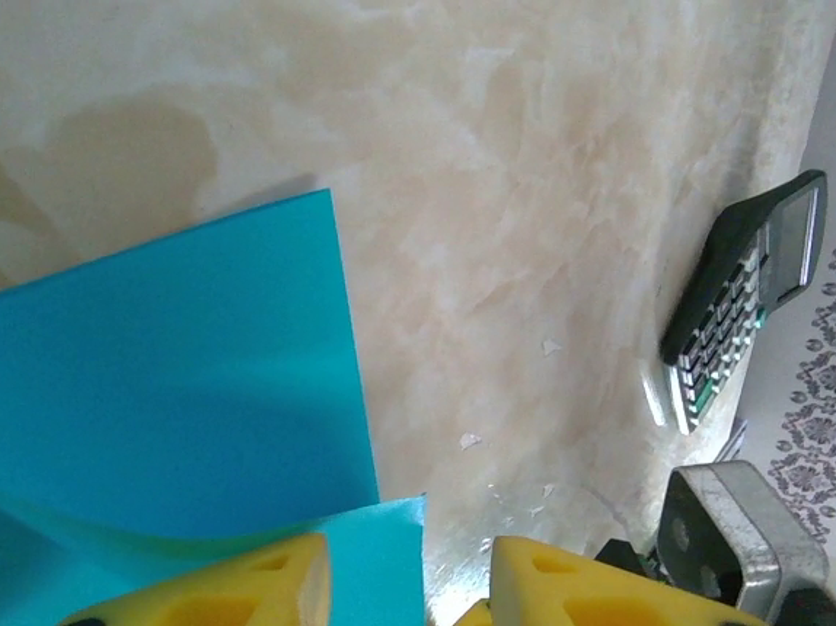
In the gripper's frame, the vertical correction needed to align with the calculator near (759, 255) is 0.023 meters down.
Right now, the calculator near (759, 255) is 0.335 meters from the gripper tips.
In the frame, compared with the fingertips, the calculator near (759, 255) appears higher.
